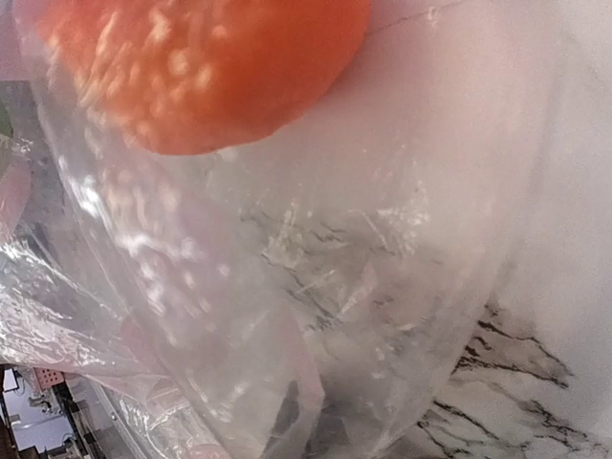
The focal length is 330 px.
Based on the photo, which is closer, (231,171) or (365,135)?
(365,135)

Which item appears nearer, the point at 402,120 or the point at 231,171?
the point at 402,120

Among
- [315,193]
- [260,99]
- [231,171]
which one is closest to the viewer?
[260,99]

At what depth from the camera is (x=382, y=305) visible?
0.259ft

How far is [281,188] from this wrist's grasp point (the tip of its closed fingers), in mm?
63

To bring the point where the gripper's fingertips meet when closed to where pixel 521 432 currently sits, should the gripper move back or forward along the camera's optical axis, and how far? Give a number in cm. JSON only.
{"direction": "back", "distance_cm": 3.8}

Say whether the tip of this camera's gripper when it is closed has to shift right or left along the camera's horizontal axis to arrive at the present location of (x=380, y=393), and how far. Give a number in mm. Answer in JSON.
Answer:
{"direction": "right", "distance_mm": 21}

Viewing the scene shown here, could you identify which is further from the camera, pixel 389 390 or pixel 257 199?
pixel 257 199

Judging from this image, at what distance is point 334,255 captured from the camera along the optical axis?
3.41 inches

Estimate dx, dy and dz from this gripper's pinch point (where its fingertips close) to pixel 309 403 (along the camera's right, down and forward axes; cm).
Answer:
(0.2, 0.5, 0.3)

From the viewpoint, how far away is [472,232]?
0.206 ft

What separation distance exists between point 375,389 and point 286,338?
0.108 feet

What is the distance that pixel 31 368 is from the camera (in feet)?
2.174

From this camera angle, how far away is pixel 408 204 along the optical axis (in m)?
0.072

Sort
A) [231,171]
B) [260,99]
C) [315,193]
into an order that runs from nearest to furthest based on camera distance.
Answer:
[260,99], [315,193], [231,171]

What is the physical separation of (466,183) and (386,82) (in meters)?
0.030

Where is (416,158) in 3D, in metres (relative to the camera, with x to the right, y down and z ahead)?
(0.026, -0.015, 0.069)

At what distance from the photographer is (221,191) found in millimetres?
113

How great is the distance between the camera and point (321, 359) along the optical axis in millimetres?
93

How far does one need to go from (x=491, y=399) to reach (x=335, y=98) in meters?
0.085

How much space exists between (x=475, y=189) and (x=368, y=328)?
1.73 inches

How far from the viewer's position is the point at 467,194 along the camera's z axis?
0.206 feet

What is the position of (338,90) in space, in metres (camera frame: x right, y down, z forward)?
(0.010, -0.035, 0.079)

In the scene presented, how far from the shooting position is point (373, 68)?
7.2 cm

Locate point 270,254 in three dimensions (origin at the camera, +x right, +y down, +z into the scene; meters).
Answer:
(-0.009, 0.009, 0.102)

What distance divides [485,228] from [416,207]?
1.6 cm
